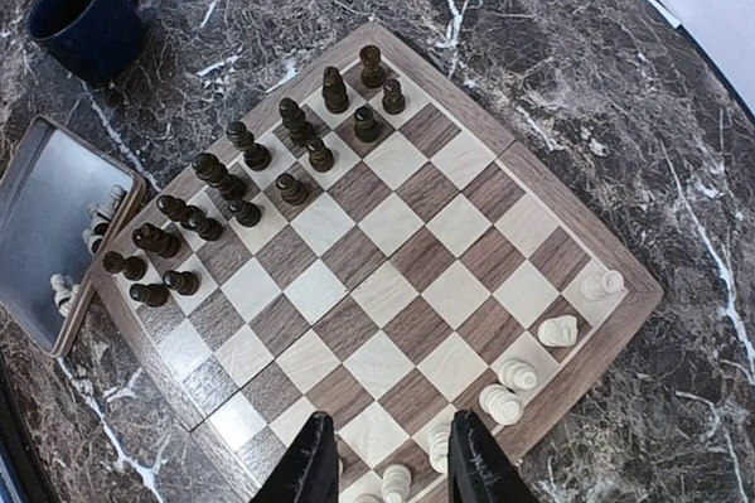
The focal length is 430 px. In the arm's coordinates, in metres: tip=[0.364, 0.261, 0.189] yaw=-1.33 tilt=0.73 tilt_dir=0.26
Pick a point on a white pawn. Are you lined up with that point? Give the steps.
White pawn: pixel (396, 484)
Spot straight below the gripper: (398, 375)
Gap right in the image ≈ -0.002 m
Gap up in the image ≈ -0.061 m
Image right, in the arm's axes = (cos(yaw), sin(yaw)) = (cos(-1.33), sin(-1.33)) = (0.238, -0.971)
Image up, in the arm's axes = (-sin(yaw), cos(yaw)) = (0.971, 0.238)
Move = gap right × image right + gap up × image up = -0.002 × (0.238, -0.971) + (-0.061) × (0.971, 0.238) = (-0.060, -0.013) m
Target = tip + move = (0.364, 0.261) + (-0.060, -0.013) = (0.304, 0.248) m
Length of the move = √((-0.060)² + (-0.013)²) = 0.061 m
Lined up (within 0.02 m)? 0.061 ≥ 0.02, so no
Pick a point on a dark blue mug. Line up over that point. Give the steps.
Dark blue mug: pixel (82, 20)
Spot straight below the gripper: (398, 375)
Gap right in the image ≈ -0.248 m
Gap up in the image ≈ 0.243 m
Image right, in the arm's axes = (cos(yaw), sin(yaw)) = (cos(-1.33), sin(-1.33)) = (0.238, -0.971)
Image up, in the arm's axes = (-sin(yaw), cos(yaw)) = (0.971, 0.238)
Move = gap right × image right + gap up × image up = -0.248 × (0.238, -0.971) + 0.243 × (0.971, 0.238) = (0.177, 0.299) m
Target = tip + move = (0.364, 0.261) + (0.177, 0.299) = (0.541, 0.560) m
Length of the move = √(0.177² + 0.299²) = 0.347 m
Lined up already (within 0.02 m)? 0.347 ≥ 0.02, so no
